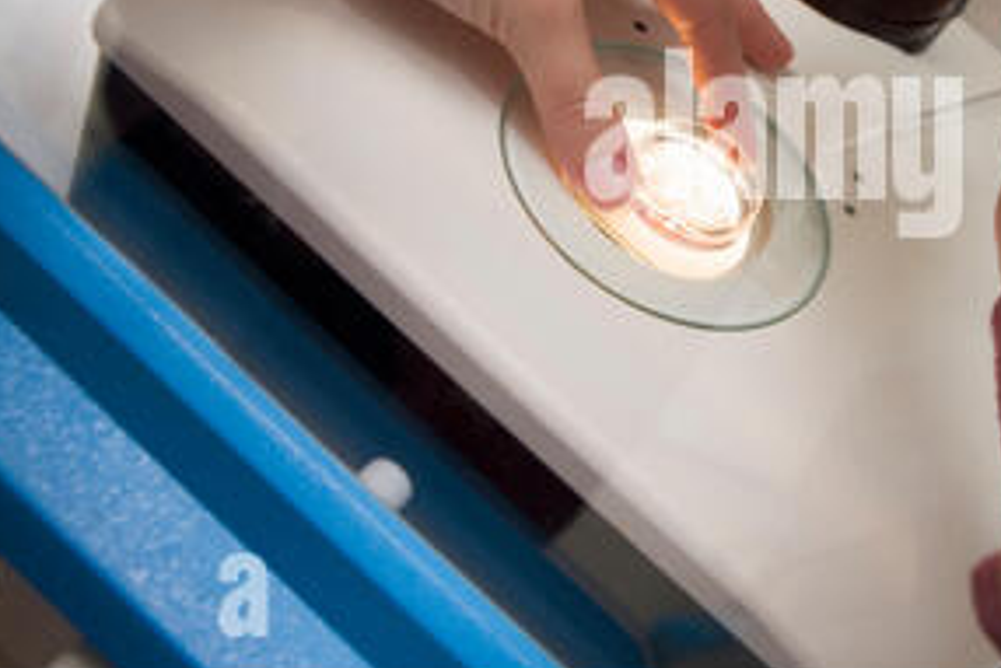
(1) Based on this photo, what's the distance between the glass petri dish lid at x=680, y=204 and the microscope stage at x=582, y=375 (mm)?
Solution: 59 mm
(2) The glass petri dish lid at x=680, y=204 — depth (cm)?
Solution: 54.7 cm
